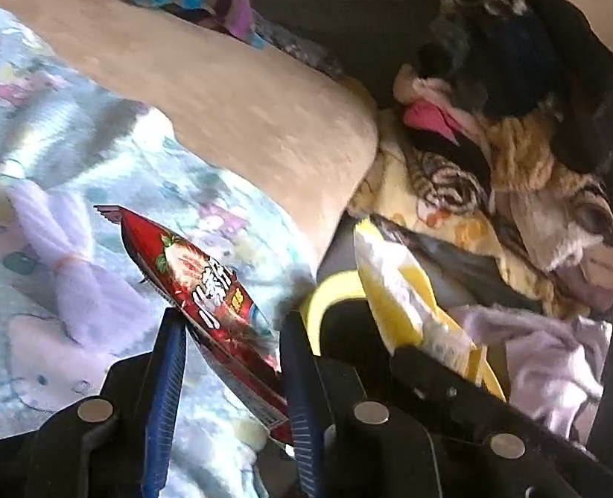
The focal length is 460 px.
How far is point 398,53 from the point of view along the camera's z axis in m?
1.48

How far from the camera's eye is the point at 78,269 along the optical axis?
0.25 metres

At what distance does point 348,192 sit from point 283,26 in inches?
37.60

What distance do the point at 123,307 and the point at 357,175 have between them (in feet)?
2.45

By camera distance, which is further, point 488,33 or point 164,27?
point 488,33

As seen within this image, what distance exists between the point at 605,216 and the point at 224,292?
3.724ft

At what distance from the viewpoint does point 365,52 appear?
1.50m

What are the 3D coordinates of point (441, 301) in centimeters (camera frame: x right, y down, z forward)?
(35.4, 13.8, 115.5)

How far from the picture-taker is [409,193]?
43.72 inches

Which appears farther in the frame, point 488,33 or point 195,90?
point 488,33

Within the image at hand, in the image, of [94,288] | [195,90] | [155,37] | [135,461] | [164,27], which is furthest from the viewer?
[164,27]

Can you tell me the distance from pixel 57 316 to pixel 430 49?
1.06 meters

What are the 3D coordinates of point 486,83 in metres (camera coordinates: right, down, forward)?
(0.457, -0.392, 1.012)

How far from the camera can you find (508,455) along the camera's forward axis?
74mm

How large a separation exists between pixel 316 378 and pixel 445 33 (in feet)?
3.77

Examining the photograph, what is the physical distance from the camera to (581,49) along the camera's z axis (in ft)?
2.95

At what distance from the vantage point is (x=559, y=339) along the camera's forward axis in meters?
0.84

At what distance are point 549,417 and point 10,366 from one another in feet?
2.93

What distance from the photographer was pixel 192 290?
12.2 cm

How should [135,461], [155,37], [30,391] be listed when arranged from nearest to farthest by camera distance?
[135,461], [30,391], [155,37]

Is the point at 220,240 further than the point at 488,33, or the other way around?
the point at 488,33

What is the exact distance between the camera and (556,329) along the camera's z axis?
2.838 feet

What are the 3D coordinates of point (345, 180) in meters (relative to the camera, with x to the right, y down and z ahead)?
(0.071, -0.122, 0.815)
